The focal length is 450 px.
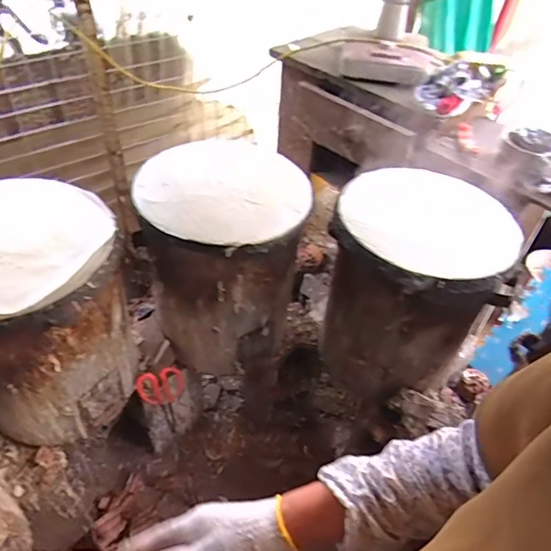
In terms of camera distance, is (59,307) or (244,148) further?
(244,148)

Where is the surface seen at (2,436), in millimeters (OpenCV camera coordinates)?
(-614, 362, 1016)

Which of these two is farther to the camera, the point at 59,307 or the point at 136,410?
the point at 136,410

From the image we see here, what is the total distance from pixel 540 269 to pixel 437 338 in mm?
1031

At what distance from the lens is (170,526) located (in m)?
0.447

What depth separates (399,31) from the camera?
1312mm

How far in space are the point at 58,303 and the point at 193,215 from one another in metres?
0.289

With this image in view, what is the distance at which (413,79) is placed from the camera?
1234 millimetres

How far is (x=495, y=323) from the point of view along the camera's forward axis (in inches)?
69.74

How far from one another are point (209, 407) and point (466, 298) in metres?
0.979

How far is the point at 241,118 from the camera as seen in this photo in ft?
5.998

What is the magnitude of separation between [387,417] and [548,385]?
2.727ft

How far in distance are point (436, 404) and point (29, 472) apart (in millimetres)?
947

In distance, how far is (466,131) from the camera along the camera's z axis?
1273 millimetres

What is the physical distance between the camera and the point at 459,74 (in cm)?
121.2

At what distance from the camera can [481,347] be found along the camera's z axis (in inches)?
69.98

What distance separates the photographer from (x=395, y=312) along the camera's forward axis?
93.5 cm

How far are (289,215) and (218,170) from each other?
0.189 metres

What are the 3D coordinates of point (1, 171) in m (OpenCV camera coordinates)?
(-0.829, -0.315, 1.369)

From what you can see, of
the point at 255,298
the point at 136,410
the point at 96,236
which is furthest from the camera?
the point at 136,410

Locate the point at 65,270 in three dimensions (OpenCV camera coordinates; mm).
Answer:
(-354, -9, 759)

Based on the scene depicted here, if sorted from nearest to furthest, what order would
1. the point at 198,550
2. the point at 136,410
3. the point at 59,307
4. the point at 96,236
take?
the point at 198,550
the point at 59,307
the point at 96,236
the point at 136,410

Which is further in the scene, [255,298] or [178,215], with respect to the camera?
[255,298]
